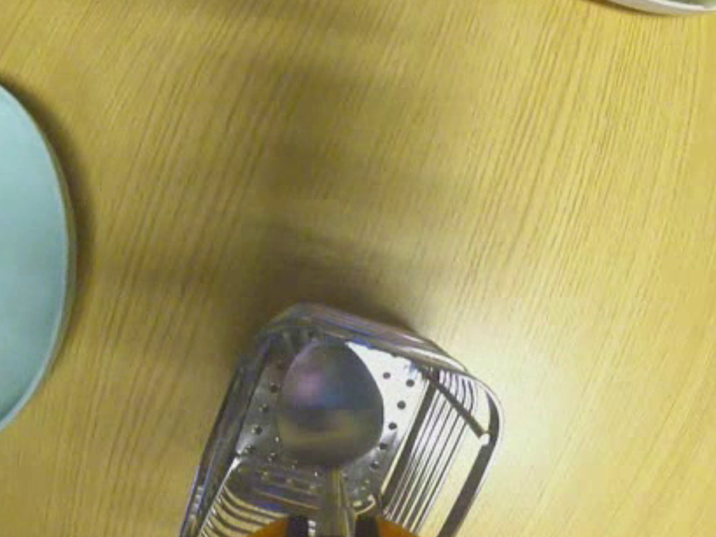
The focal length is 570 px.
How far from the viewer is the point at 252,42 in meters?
0.251

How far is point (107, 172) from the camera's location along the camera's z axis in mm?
248

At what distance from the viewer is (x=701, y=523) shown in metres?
0.249

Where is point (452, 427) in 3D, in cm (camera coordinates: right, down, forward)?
(4.2, 7.9, 23.8)

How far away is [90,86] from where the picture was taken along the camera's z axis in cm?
24.8

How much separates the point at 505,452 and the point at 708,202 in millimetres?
176

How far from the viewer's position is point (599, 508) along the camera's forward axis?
0.810ft

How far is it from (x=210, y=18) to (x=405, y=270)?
0.555ft

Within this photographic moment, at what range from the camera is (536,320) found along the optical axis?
0.249m

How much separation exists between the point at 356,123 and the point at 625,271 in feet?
0.484

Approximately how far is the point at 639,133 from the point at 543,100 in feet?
0.173

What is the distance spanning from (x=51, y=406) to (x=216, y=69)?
20.3 cm

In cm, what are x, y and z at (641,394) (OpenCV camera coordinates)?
(13.8, 6.8, 24.9)

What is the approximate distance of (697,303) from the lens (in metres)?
0.251

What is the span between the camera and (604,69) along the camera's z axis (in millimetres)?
254

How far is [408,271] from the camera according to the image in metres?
0.249

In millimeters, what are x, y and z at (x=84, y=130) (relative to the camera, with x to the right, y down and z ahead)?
(-130, -79, 248)

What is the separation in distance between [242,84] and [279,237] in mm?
85
